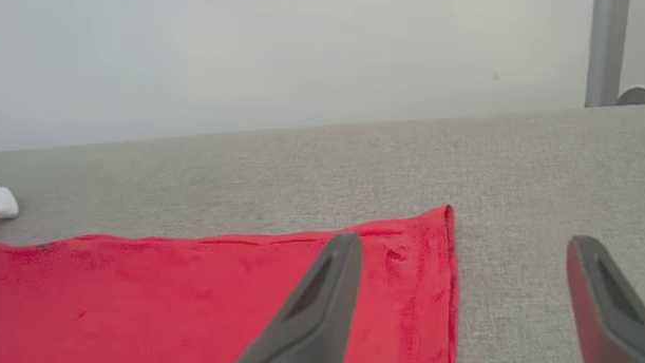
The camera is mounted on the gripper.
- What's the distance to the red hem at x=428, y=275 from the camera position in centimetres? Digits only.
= 24.6
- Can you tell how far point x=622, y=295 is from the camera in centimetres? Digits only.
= 8.1
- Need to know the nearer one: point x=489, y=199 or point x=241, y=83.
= point x=489, y=199
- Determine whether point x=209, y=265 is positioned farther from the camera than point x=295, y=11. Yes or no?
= No.
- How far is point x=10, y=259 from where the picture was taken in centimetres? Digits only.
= 33.1
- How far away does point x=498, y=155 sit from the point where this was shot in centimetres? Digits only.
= 32.9
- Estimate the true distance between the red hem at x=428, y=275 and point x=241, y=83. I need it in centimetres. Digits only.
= 41.5
